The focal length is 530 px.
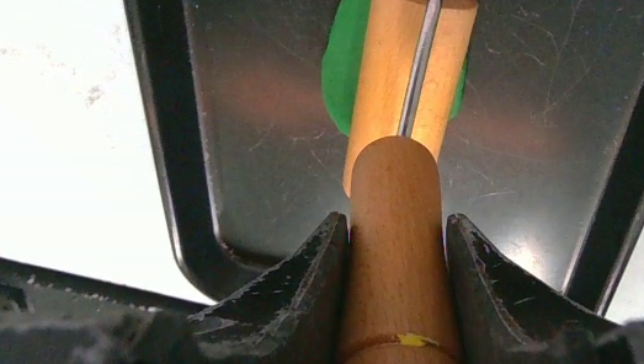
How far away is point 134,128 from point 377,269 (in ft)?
0.75

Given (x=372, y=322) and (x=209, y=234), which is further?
(x=209, y=234)

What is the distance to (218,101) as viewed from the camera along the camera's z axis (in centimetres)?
28.1

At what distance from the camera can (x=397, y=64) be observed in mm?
189

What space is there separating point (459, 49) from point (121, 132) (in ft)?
0.67

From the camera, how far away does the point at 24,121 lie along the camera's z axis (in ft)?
1.08

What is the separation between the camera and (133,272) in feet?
1.27

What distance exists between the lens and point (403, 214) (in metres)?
0.13

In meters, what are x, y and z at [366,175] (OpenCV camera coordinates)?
(0.012, -0.002, 0.145)

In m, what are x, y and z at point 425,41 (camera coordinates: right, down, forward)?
(0.035, -0.048, 0.175)

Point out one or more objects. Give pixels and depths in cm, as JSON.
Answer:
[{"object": "tan wooden roller", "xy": [397, 235], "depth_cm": 12.2}]

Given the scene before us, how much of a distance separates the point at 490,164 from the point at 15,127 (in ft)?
0.89

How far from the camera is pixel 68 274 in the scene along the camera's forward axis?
413 millimetres

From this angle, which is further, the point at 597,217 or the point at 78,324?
the point at 597,217

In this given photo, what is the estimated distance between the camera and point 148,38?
25.3cm

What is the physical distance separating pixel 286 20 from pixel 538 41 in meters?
0.11

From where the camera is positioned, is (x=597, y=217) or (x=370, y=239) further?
(x=597, y=217)

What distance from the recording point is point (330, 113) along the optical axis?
0.26m
